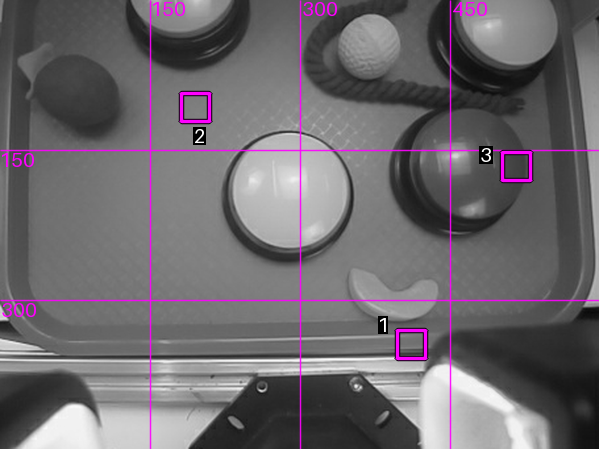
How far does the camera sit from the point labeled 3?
280 mm.
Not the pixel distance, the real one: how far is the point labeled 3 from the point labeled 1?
132 mm.
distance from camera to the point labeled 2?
302 mm.
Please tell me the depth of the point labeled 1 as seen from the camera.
288 mm.
